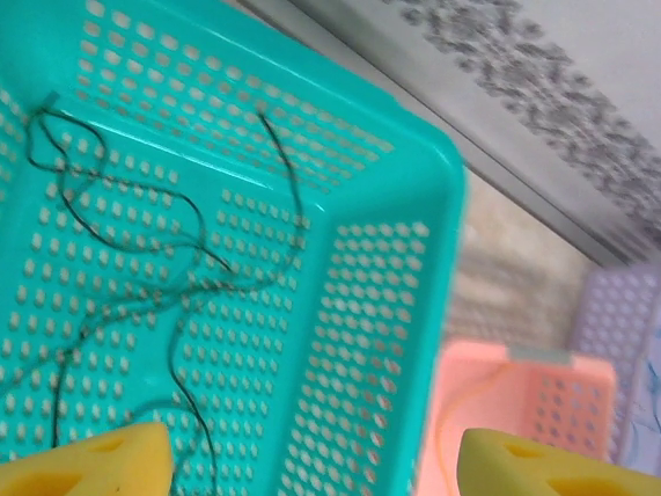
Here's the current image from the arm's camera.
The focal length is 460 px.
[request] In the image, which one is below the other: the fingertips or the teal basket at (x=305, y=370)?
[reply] The fingertips appear below the teal basket at (x=305, y=370) in the image.
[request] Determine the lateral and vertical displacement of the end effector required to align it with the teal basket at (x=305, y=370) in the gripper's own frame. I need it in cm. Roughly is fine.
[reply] 1 centimeter left; 13 centimeters down.
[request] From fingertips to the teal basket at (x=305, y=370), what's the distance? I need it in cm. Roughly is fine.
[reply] 23 centimeters.
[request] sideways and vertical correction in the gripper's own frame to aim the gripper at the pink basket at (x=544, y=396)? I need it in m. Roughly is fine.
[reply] Go 0.22 meters right and 0.22 meters down.
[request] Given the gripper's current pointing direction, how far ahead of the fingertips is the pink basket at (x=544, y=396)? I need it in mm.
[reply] 278 millimeters.
